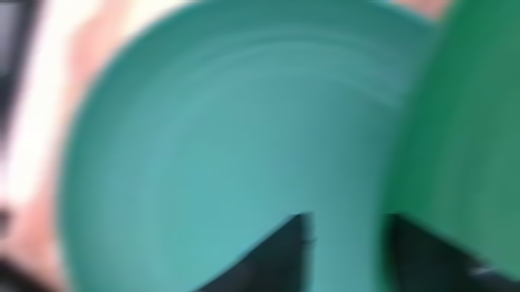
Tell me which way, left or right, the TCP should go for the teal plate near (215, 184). left
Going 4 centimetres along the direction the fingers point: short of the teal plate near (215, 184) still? yes
